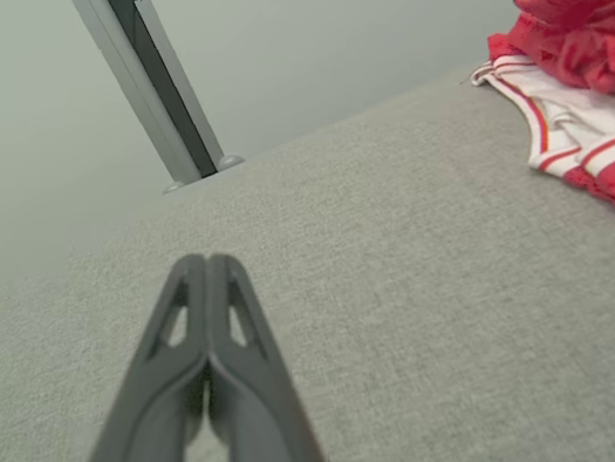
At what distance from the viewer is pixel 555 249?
244mm

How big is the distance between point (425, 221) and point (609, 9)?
0.127 meters

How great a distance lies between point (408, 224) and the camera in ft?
0.942

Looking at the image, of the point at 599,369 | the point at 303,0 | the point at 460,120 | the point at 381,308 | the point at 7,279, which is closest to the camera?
the point at 599,369

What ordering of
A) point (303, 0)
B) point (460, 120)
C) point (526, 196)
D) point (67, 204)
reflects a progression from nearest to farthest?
point (526, 196) → point (460, 120) → point (303, 0) → point (67, 204)

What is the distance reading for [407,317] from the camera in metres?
0.238

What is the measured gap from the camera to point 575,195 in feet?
0.872

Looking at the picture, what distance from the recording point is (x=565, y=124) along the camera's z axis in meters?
0.298

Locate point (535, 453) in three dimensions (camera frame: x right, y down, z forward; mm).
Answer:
(67, 66, 181)

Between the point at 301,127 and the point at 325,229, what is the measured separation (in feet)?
1.534

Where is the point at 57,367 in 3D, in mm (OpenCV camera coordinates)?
(-131, 72, 286)

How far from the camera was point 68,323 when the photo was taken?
0.320m

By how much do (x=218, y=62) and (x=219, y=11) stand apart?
0.060 m

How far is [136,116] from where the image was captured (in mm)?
710

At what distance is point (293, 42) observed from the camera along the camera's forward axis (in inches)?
27.64

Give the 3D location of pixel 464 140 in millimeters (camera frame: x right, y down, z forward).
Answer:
(86, -51, 338)

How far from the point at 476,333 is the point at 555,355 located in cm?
2.7

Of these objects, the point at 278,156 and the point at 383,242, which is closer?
the point at 383,242

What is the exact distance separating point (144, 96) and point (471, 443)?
62.1 cm

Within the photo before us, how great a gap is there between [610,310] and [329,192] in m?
0.163

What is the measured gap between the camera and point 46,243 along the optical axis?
77.7 centimetres

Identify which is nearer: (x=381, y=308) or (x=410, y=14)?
(x=381, y=308)
